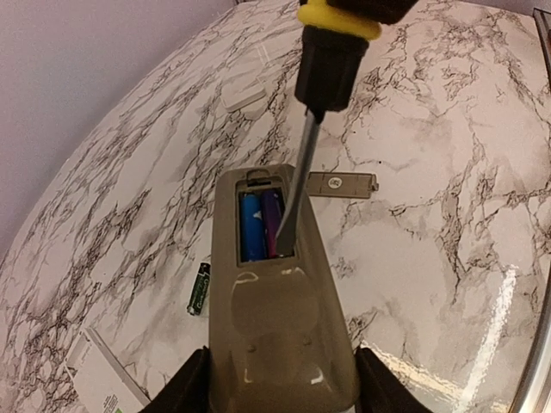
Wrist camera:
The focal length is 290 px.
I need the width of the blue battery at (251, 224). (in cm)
approximately 1.0 cm
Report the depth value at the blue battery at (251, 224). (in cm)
approximately 12.4 cm
